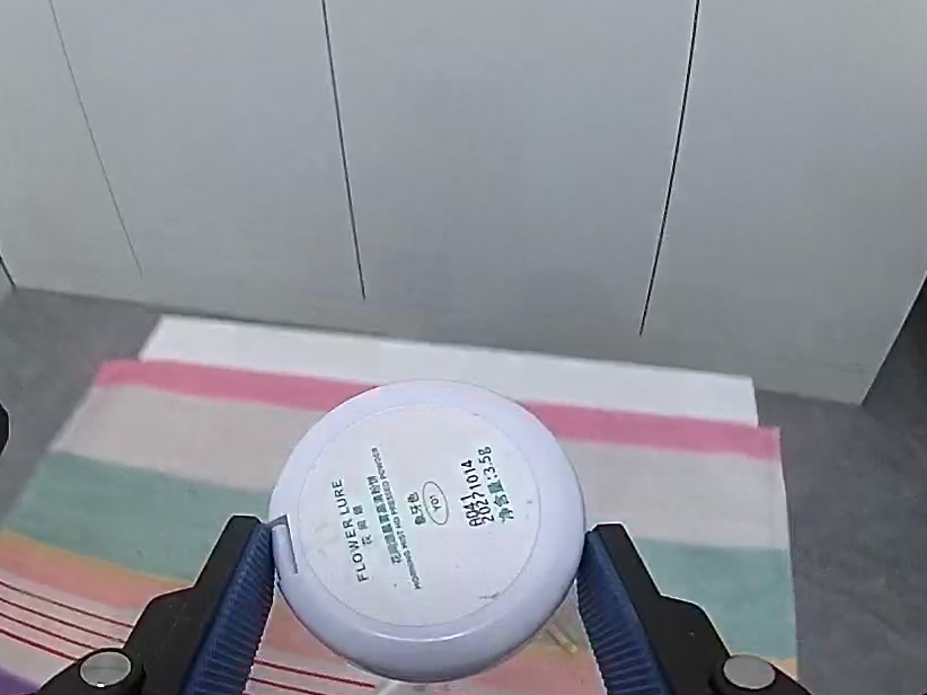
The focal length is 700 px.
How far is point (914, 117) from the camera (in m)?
0.69
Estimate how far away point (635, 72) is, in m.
0.78
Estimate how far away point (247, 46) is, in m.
0.88
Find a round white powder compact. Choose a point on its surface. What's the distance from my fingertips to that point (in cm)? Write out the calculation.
Where the fingertips would meet: pixel (424, 551), depth ≈ 12.9 cm
Round white powder compact: pixel (425, 536), depth ≈ 11.1 cm
Forward = object depth − fingertip depth = 11.1 − 12.9 = -1.8 cm
Right of the fingertips ≈ 0.0 cm
Down from the fingertips ≈ -0.8 cm
Distance = √(forward² + right² + down²) = √((-1.8)² + 0.0² + (-0.8)²) = 2.0 cm
